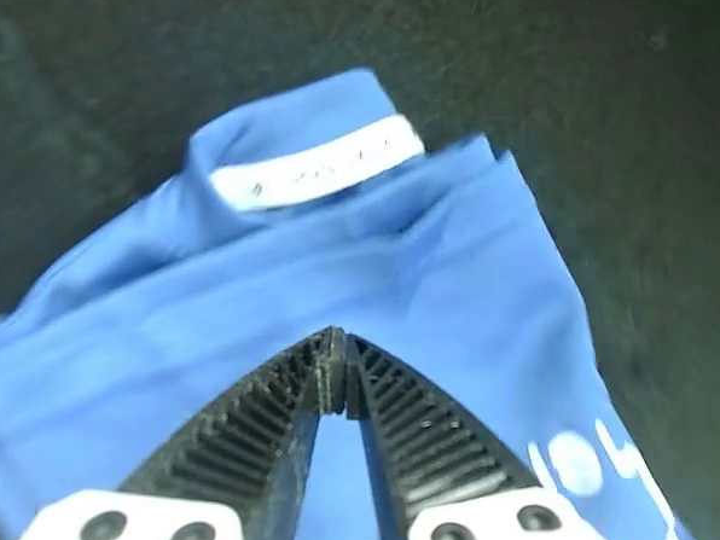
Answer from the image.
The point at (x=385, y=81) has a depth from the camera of 17.8 centimetres.
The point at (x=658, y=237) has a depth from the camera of 18.7 centimetres.
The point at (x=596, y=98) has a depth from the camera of 18.6 centimetres.
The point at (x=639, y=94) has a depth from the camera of 18.7 centimetres.
